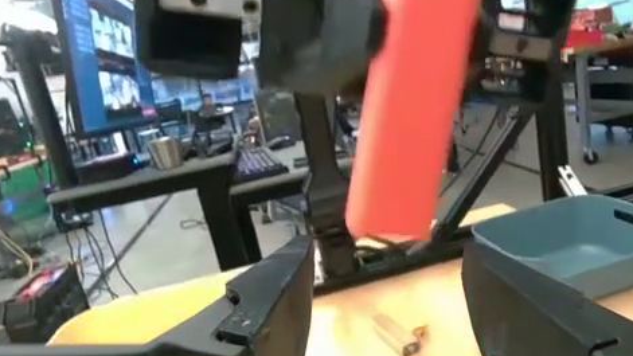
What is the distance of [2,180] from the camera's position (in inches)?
167.17

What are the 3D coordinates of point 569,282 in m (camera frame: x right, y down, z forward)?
(0.281, 0.117, 0.455)

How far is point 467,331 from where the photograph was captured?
48.2cm

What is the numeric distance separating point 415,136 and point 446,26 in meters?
0.030

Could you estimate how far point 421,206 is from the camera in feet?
0.404

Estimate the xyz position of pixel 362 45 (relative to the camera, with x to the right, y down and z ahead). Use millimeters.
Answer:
(12, -34, 112)

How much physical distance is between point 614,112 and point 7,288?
4989 mm

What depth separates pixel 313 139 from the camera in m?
0.592

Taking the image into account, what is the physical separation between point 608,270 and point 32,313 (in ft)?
8.041

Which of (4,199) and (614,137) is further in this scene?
(4,199)

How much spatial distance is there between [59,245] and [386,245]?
426.1 centimetres

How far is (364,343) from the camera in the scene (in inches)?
19.87

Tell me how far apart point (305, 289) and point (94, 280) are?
3.355 m

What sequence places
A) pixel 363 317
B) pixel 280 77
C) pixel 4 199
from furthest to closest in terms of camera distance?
pixel 4 199
pixel 363 317
pixel 280 77

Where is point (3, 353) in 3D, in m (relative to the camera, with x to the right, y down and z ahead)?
(-0.025, 0.014, 0.037)

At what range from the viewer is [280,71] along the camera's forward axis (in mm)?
171

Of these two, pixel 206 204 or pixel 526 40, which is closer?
pixel 526 40

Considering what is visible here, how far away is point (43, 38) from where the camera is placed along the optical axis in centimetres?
120.2

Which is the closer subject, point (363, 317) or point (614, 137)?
point (363, 317)

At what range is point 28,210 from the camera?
4369mm

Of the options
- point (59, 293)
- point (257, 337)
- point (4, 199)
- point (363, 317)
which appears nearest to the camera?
point (257, 337)

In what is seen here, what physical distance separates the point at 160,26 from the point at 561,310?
0.179 m

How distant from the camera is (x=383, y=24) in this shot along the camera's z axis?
0.111 meters
